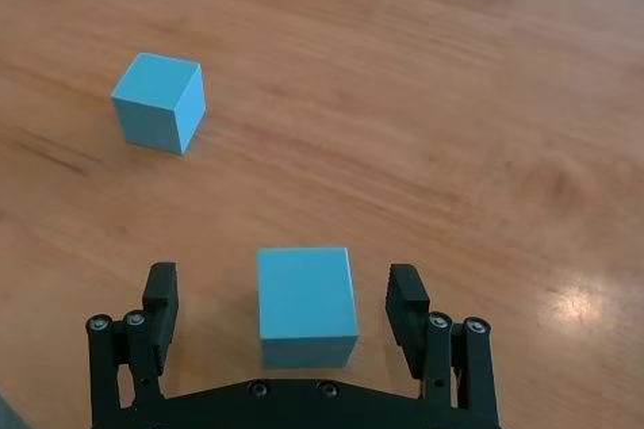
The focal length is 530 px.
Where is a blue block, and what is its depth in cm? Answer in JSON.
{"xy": [306, 306], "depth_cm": 16.1}
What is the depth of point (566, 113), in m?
0.253
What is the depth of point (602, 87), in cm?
26.2
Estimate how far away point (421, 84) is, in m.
0.268
